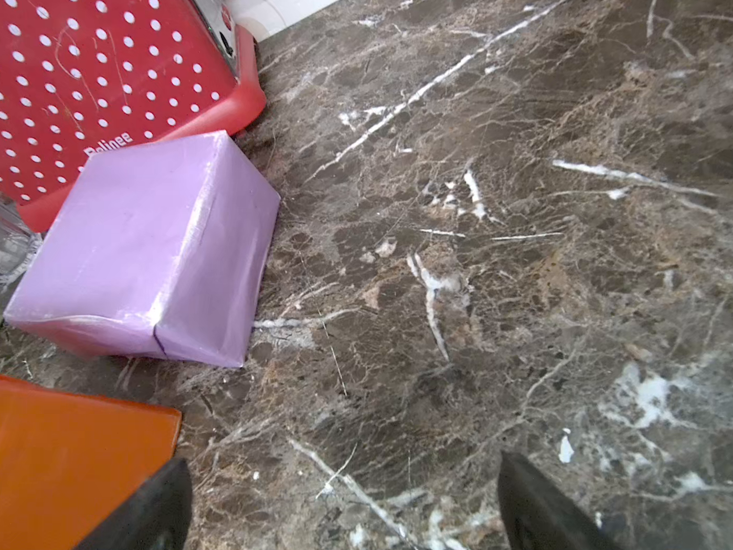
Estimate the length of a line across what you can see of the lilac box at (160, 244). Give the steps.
Real size ~ 14.6 cm
Edges: (55, 221), (263, 267)
Apparent size = sqrt((263 - 55)**2 + (267 - 221)**2) = 213 px
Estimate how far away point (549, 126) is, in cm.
25.1
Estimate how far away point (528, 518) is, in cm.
8.1
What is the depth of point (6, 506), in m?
0.15
